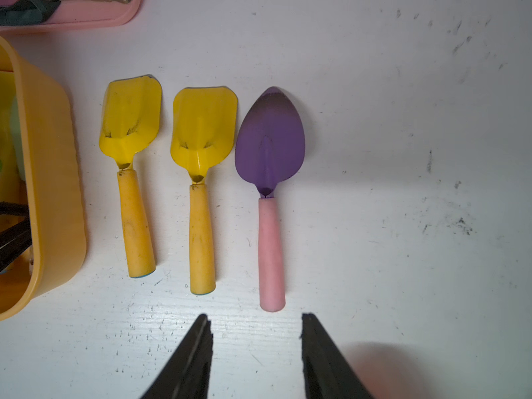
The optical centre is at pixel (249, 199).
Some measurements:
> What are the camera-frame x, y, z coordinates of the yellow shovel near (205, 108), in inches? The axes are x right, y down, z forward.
(-2.0, -3.4, 9.2)
